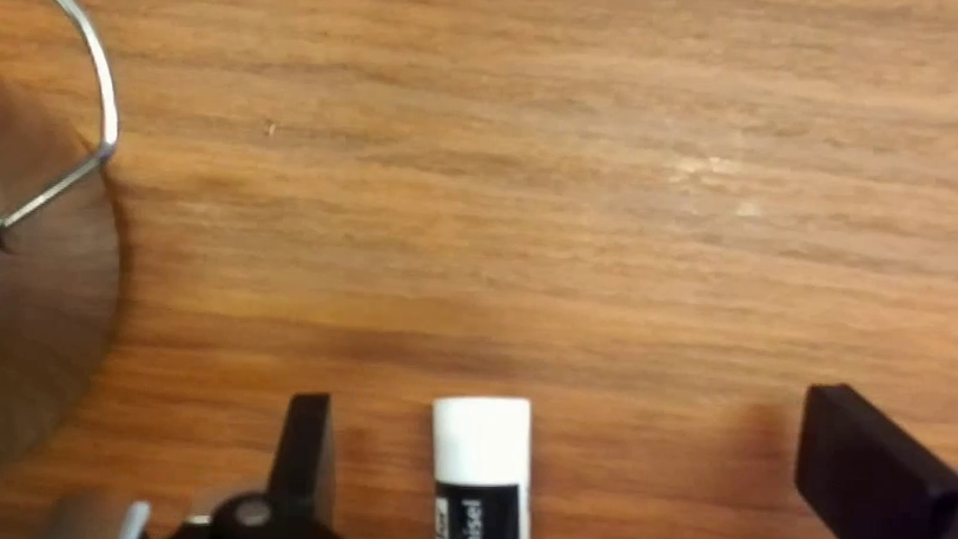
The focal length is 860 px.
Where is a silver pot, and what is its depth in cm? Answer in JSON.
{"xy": [32, 291], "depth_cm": 14.5}
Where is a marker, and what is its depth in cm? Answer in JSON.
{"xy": [482, 508], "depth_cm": 16.8}
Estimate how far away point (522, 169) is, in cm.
18.4
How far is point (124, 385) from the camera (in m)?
0.189
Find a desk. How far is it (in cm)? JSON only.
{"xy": [608, 130], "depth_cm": 18.3}
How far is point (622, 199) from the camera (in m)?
0.182
